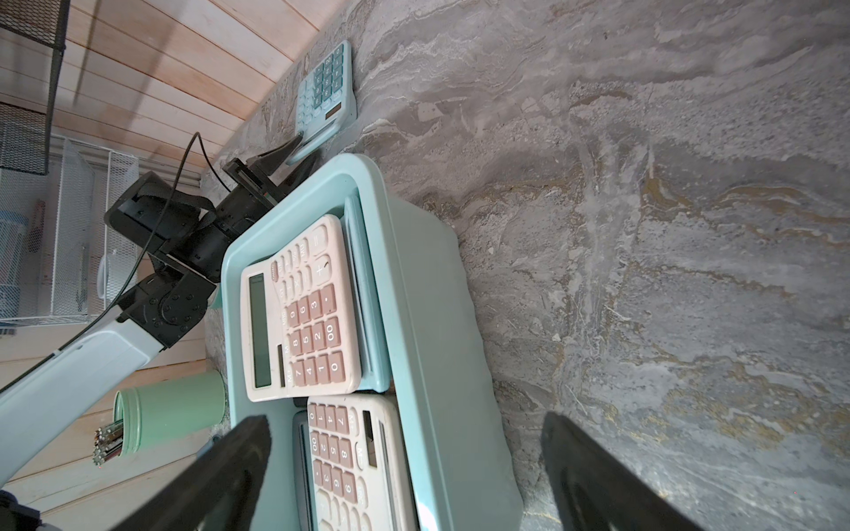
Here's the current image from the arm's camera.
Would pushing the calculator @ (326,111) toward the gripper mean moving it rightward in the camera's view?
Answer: yes
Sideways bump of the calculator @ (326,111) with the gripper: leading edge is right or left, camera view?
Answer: left
